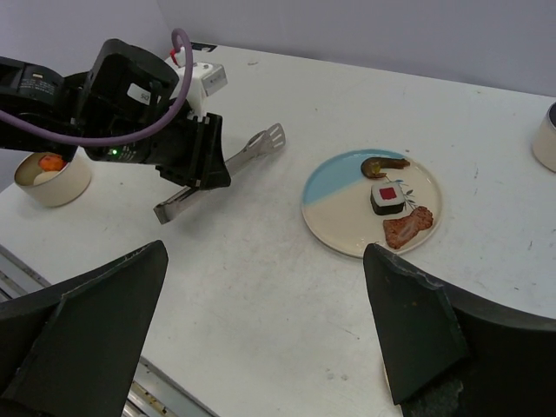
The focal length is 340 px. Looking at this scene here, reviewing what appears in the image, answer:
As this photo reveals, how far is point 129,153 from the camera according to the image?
36.3cm

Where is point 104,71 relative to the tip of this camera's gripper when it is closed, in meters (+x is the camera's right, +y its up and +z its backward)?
(-0.150, 0.144, -0.154)

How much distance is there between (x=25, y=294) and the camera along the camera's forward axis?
0.550 m

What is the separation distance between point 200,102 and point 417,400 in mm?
383

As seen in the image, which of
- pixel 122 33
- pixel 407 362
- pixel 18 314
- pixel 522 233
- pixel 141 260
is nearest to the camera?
pixel 18 314

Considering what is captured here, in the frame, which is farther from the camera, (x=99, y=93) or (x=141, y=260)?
(x=99, y=93)

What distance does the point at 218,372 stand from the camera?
41.5cm

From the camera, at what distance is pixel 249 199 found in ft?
1.885

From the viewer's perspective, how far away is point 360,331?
1.357 feet

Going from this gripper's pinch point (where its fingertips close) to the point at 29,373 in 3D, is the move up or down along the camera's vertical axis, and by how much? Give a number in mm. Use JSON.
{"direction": "down", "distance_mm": 17}

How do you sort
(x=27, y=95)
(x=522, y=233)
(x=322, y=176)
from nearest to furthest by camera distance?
1. (x=27, y=95)
2. (x=522, y=233)
3. (x=322, y=176)

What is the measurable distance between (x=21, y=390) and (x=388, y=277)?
10.5 centimetres

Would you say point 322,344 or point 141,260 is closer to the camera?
point 141,260

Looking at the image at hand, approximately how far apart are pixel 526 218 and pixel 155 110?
1.619ft

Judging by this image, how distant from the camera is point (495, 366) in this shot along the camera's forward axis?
6.1cm

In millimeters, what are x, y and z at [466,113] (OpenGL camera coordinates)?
(337, 180, -605)

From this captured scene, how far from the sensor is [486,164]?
0.530m

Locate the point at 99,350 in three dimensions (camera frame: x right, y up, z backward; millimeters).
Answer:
(-51, -39, -96)

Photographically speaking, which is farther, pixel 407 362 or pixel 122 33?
pixel 122 33

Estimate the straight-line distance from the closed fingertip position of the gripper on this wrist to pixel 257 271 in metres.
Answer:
0.347

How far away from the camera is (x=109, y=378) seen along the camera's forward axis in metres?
0.102

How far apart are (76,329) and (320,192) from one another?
0.481 m

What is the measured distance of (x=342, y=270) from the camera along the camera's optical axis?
46.6 centimetres

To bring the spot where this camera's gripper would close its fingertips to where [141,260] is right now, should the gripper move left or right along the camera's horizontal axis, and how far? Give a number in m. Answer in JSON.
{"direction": "left", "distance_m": 0.044}

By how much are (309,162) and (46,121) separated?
15.71 inches

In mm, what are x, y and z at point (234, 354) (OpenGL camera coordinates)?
(-55, -177, -424)

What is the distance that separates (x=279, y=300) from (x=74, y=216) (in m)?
0.430
